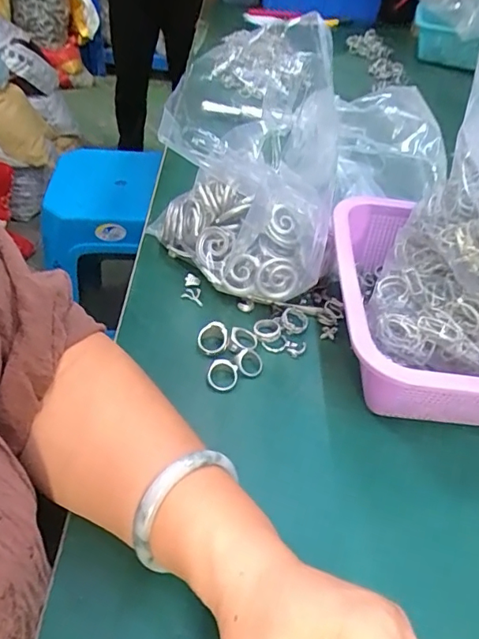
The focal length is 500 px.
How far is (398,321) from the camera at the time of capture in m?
0.360

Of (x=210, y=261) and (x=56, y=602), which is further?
(x=210, y=261)

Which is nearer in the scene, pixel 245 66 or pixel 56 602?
pixel 56 602

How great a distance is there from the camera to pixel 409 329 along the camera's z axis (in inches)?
14.06

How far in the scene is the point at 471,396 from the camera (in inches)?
12.47

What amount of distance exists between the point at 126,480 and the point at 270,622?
0.346ft

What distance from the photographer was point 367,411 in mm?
385

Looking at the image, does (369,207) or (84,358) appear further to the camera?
(369,207)

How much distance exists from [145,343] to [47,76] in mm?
1566

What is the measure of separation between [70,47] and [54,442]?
8.293 ft

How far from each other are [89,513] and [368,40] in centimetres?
100.0

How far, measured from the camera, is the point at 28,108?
5.195ft

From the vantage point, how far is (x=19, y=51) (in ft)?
5.118

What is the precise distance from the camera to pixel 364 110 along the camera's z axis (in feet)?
2.071

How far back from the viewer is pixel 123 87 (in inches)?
66.75

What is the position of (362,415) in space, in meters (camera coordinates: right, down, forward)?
(0.094, 0.074, 0.383)

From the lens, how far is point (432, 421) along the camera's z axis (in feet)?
1.263

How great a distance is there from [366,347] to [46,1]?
2.450m

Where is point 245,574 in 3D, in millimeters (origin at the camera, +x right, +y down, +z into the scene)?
(3, 111, 217)

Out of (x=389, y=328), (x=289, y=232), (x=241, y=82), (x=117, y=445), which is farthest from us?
(x=241, y=82)

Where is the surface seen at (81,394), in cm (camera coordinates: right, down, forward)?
(-9.0, 4.3, 28.9)

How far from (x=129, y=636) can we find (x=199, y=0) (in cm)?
128.5

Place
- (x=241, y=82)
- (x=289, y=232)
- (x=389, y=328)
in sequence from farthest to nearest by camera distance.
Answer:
(x=241, y=82)
(x=289, y=232)
(x=389, y=328)
